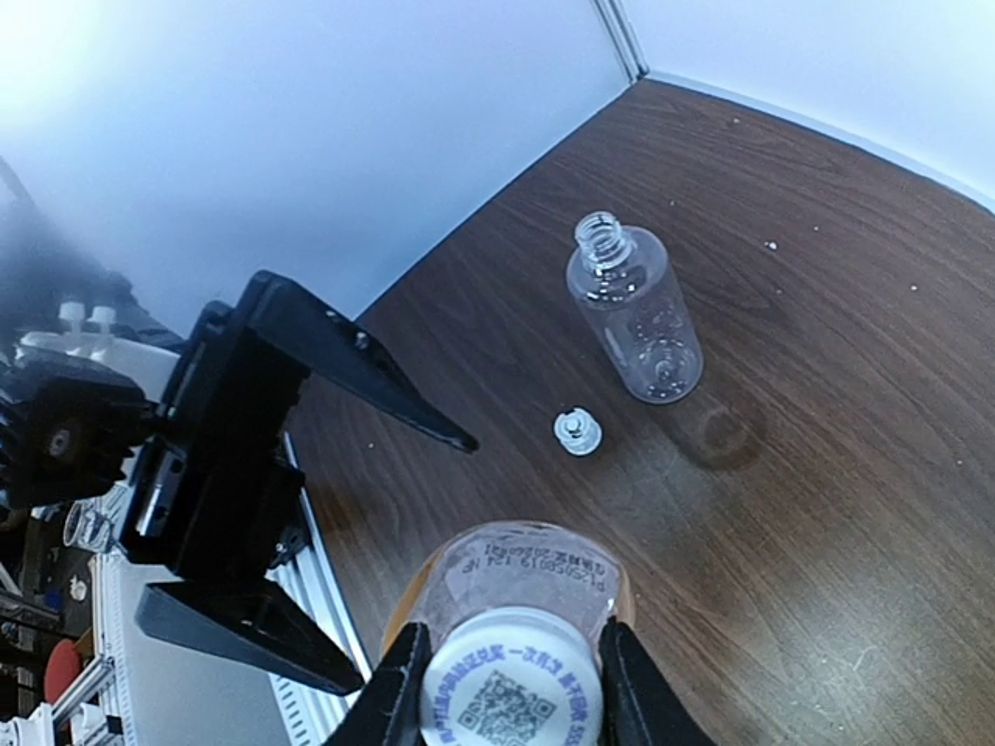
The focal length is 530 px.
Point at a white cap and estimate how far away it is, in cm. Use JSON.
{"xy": [513, 676], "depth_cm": 7.0}
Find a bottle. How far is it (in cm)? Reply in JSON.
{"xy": [624, 286], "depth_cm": 31.6}
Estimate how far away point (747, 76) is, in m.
0.541
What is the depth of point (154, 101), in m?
0.447
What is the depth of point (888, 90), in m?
0.375
